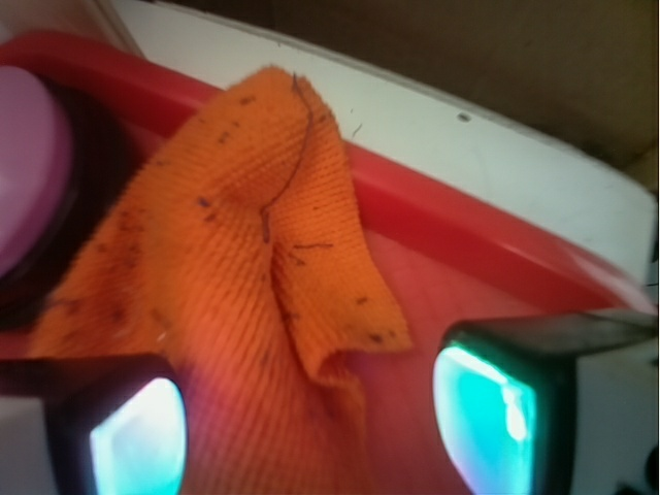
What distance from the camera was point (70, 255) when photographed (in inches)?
3.62

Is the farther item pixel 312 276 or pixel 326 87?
pixel 326 87

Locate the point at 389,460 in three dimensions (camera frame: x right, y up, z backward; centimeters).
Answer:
(2.2, -6.0, -9.5)

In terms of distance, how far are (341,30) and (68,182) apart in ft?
0.356

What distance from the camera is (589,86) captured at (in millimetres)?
107

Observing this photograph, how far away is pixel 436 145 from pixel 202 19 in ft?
0.348

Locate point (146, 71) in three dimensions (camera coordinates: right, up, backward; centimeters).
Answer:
(-5.5, 5.9, -10.7)

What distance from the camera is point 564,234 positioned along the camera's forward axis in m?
0.111

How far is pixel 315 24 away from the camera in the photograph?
5.04 inches

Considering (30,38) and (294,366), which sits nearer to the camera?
(294,366)

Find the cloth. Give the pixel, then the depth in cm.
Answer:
(238, 278), 7.3 cm

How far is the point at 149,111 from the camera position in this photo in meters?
0.112

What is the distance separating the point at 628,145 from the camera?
0.118 m

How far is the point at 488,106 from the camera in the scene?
0.127m

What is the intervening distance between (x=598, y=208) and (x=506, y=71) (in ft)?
0.194

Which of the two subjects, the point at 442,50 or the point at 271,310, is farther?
the point at 442,50

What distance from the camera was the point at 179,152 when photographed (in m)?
0.087

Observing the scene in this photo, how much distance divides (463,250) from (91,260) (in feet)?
0.338
